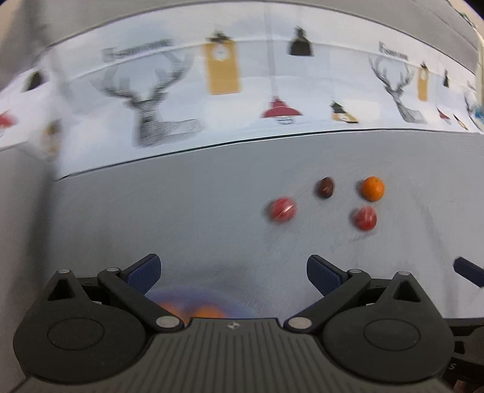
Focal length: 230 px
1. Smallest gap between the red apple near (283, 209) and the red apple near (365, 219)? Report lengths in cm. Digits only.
8.7
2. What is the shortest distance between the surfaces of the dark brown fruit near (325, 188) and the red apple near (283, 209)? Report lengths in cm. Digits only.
5.0
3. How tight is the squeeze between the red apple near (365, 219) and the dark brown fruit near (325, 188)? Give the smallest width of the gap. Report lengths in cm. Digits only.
4.5
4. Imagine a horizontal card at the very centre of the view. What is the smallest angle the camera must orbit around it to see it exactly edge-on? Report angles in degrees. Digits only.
56
